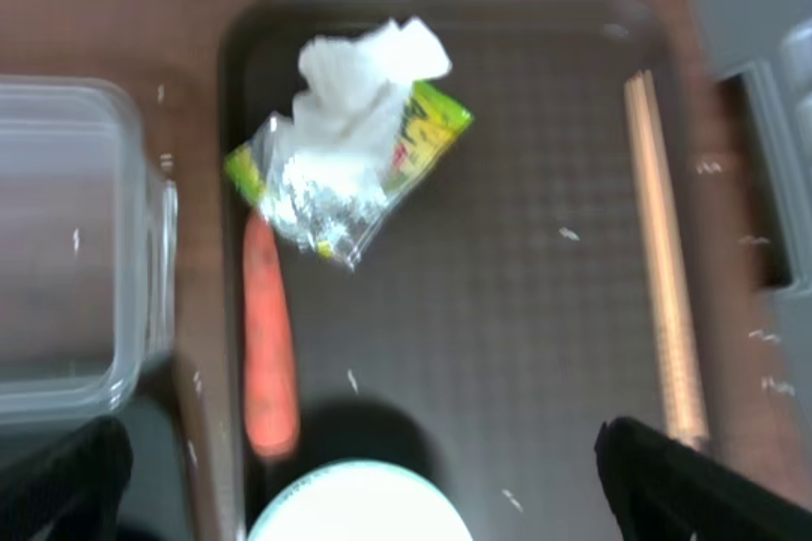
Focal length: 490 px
If a tag for the gripper must sit beside it facing away from the orange carrot, should it go on the gripper's left or right side? Answer: right
Would a sideways shift to the camera's left take the gripper away from or toward the orange carrot? Answer: toward
